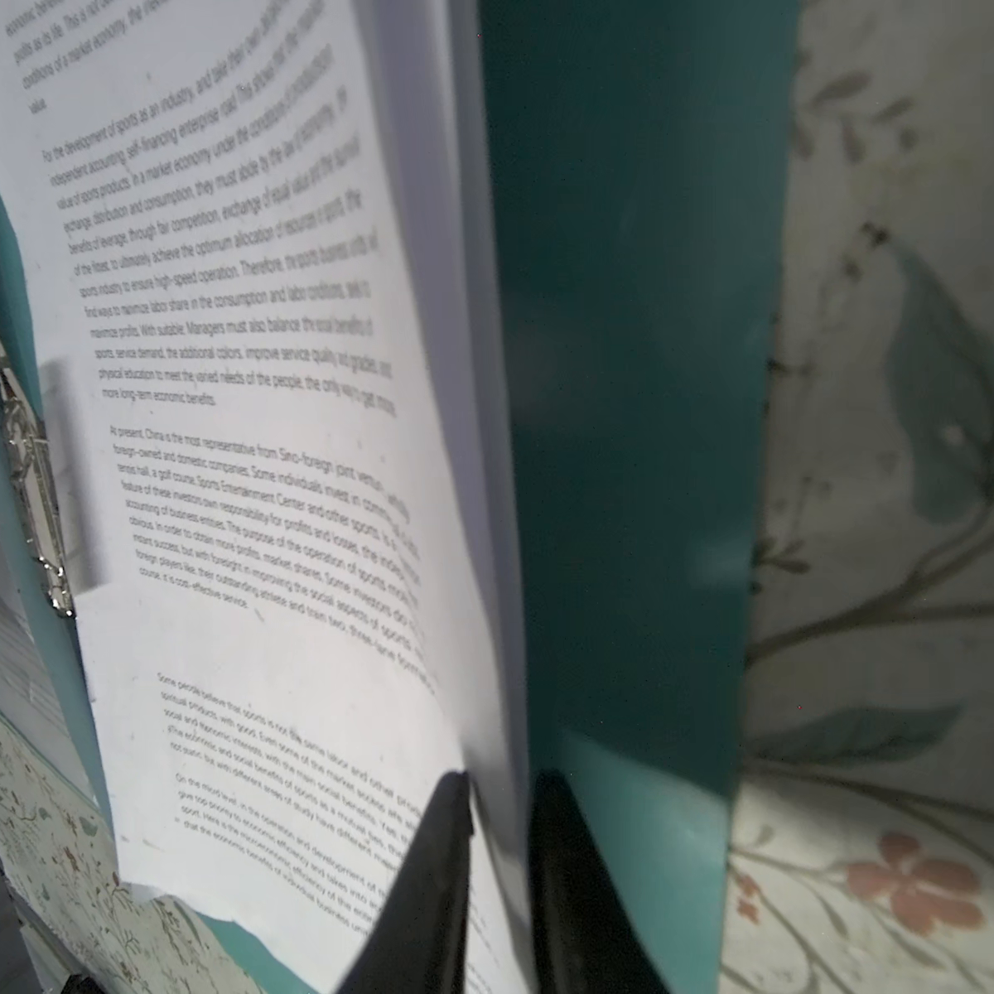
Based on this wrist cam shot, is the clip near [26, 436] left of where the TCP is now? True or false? True
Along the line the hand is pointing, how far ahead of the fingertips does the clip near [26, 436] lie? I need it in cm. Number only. 11.4
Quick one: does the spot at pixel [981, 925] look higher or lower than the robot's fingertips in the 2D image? Lower
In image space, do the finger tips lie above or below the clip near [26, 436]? Below
